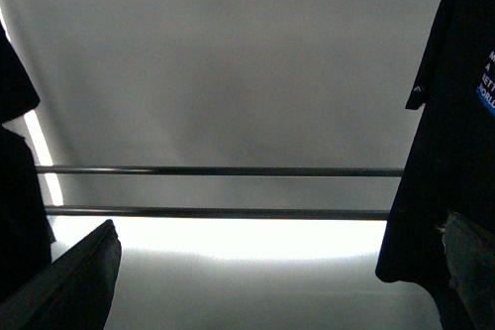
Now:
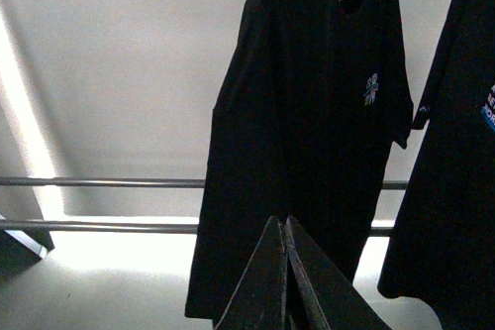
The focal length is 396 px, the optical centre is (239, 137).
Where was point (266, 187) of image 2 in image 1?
moved
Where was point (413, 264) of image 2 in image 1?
[410, 246]
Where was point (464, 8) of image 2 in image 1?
out of view
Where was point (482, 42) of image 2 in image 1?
[476, 21]
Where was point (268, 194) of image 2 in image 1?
moved
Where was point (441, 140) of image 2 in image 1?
[437, 120]
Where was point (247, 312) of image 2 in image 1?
on the gripper
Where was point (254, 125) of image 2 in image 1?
moved
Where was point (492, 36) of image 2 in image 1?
[486, 15]
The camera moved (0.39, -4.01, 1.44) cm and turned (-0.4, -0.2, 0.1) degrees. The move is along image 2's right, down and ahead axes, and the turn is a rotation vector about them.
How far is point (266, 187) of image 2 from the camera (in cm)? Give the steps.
In image 1: it moved, so can't triangulate
Estimated depth ≈ 33.8 cm
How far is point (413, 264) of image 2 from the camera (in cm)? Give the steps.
In image 1: (410, 246)
Lens distortion: small
Corrected for the turn = (410, 246) rotated by (0.4, 0.2, -0.1) degrees = (412, 243)
Disparity in y = 243 - 264 = -21 px
Pixels from centre = 243 - 137 = 106 px
Depth = (focal length × move down - pixels from centre × move ahead) / disparity = (396 × (-4.01) - 106 × 1.44) / (-21) = (-1587.96 - 152.64) / (-21) = -1740.6 / (-21) = 82.9 cm
